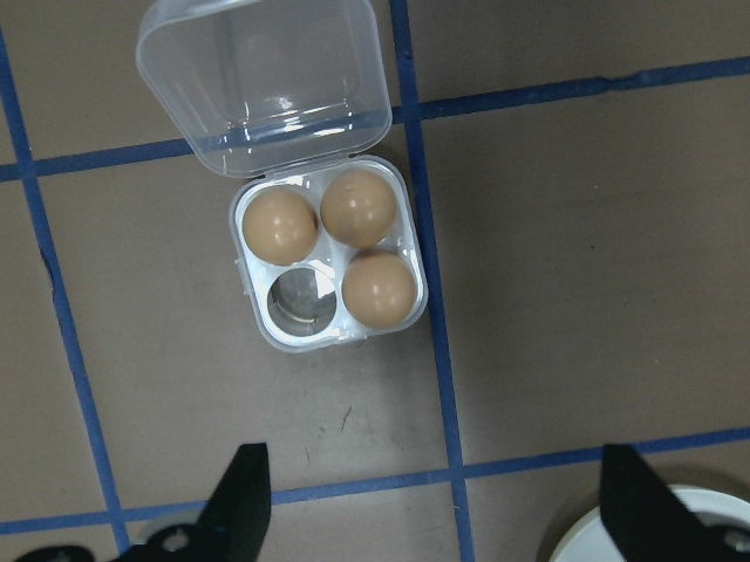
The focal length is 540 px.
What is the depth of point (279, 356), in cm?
35.6
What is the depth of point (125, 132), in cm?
32.8
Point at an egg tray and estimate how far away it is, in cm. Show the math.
Location: (293, 333)
Endpoints: (309, 165), (346, 340)
Size in pixels = sqrt((346 - 309)^2 + (340 - 165)^2) = 179 px
Actual size ≈ 10.3 cm
Depth = focal length * actual size / size in pixels = 540 * 10.3 / 179 = 31.1 cm
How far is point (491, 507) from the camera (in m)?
0.38
